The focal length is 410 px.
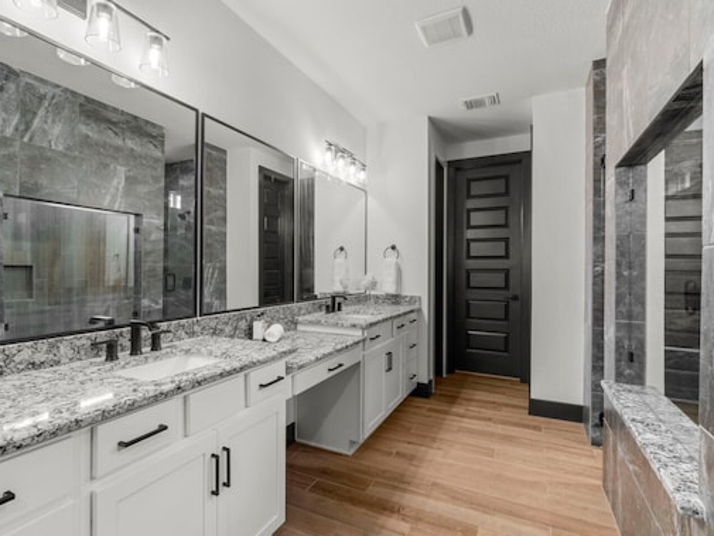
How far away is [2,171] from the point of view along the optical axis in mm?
1265

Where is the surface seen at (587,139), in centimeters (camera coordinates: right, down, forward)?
(181, -103, 339)

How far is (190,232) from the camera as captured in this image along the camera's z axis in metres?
2.03

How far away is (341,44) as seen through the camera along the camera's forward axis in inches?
107

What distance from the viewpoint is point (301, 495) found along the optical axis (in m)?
2.29

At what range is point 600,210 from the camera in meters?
3.07

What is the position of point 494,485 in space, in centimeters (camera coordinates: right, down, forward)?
(79, 127, 252)

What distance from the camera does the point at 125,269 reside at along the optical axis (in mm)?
1749

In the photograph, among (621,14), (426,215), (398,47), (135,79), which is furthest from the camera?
(426,215)

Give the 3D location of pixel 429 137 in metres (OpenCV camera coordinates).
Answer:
(0.70, -1.30, 4.09)

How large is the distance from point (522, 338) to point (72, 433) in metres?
4.30

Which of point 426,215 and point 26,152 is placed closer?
point 26,152

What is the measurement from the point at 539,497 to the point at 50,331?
2.59 metres

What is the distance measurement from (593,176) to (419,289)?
5.52ft

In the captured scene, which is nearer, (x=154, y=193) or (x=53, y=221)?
(x=53, y=221)

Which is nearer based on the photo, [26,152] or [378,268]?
[26,152]

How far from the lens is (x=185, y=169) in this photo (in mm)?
2007

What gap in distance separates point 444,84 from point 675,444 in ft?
9.29

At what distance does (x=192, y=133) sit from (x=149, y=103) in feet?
0.89

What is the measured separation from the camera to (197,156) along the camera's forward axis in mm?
2070

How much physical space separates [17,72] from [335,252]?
2.54m

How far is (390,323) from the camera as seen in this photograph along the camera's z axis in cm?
336

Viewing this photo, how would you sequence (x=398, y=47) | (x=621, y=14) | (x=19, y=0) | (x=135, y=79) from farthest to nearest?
(x=398, y=47) → (x=621, y=14) → (x=135, y=79) → (x=19, y=0)
